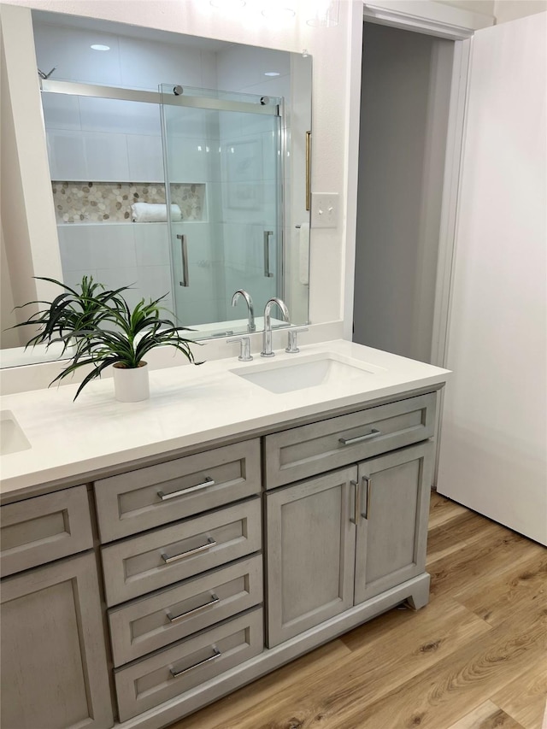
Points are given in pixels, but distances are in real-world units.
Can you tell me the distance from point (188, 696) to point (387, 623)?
2.52ft

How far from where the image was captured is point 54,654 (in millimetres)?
1320

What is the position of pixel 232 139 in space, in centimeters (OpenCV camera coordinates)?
(-14, -76, 194)

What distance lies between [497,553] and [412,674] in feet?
2.61

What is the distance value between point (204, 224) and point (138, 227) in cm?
25

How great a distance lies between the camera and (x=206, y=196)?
1930 mm

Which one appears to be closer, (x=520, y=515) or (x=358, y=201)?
(x=520, y=515)

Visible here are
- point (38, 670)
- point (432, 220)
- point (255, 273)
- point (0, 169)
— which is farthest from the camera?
point (432, 220)

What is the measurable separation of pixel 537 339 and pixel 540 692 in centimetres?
123

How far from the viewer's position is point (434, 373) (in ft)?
6.06

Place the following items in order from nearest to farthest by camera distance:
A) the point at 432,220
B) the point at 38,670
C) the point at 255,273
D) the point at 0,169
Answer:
the point at 38,670 < the point at 0,169 < the point at 255,273 < the point at 432,220

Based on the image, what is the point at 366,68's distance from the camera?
9.71 feet

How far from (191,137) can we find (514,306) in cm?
141

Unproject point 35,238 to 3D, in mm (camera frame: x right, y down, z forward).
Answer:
(-681, -360, 1638)

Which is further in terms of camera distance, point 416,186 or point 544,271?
point 416,186

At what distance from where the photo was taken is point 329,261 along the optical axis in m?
2.24

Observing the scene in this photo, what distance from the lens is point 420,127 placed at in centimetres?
268

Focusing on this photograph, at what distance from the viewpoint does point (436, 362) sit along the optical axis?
8.92 feet

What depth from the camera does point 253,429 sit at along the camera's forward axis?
149 cm

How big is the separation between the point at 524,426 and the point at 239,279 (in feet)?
4.33

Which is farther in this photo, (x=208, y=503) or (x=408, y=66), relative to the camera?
(x=408, y=66)

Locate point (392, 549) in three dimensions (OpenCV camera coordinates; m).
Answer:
(0.40, 0.63, 1.94)

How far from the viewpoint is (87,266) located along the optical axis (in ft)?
5.66
